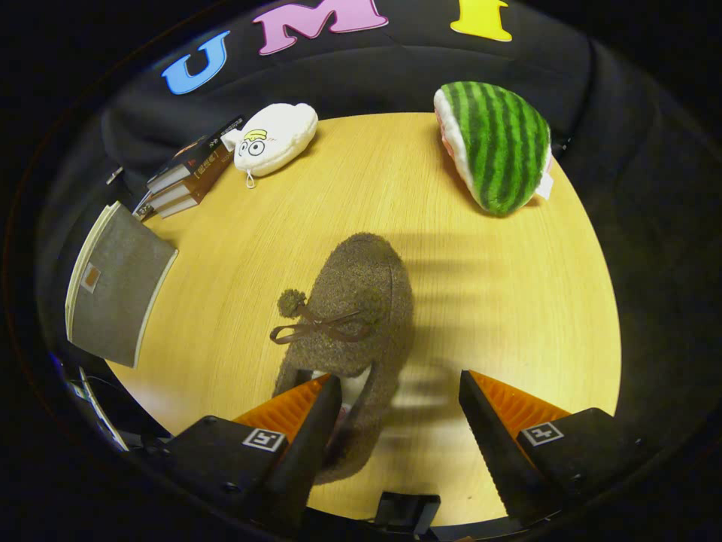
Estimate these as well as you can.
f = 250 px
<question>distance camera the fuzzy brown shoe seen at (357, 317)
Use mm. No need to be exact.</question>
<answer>163</answer>
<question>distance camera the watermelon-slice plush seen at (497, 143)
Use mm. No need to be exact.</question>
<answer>198</answer>
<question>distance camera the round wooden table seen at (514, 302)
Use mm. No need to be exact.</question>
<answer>190</answer>
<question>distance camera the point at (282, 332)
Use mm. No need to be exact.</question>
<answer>237</answer>
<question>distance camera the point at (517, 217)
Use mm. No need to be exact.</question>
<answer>237</answer>
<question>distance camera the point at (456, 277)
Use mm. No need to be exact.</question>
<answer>219</answer>
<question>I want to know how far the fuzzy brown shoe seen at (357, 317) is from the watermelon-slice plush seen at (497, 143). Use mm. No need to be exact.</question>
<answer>241</answer>
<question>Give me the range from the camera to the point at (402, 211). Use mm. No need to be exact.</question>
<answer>282</answer>
